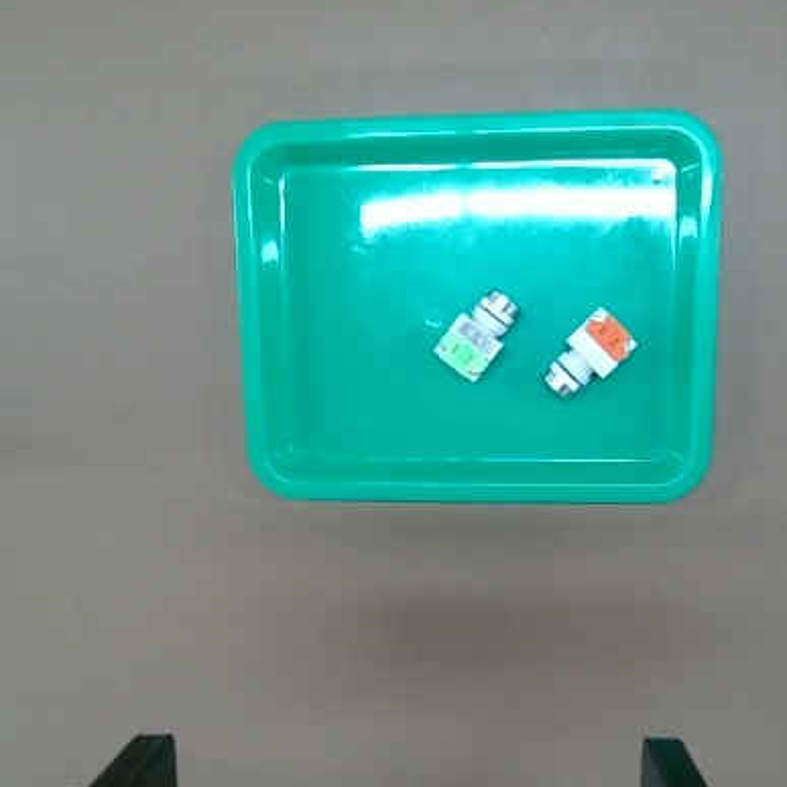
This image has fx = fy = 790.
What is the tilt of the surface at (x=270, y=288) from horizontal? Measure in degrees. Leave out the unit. 61
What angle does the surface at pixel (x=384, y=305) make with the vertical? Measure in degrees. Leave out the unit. 90
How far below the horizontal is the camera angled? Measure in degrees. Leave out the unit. 79
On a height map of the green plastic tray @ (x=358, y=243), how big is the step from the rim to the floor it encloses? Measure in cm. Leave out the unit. 3
